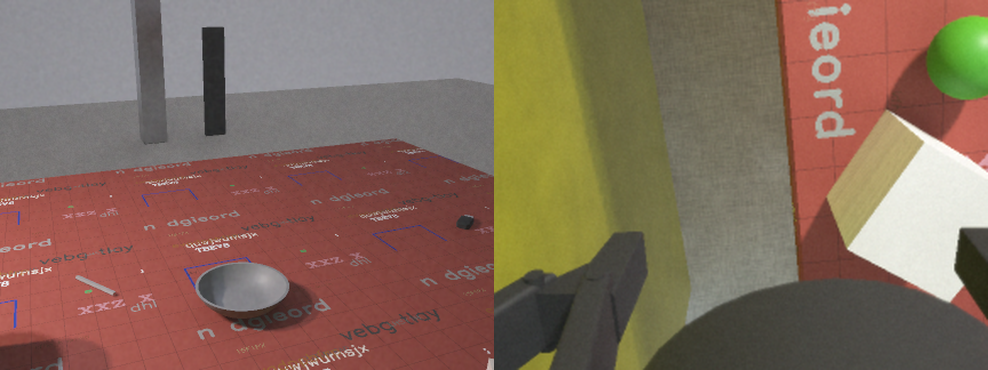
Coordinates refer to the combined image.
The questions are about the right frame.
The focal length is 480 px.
> which closer to fingertip, the block at [916, 205] or the ball at [970, 58]
the block
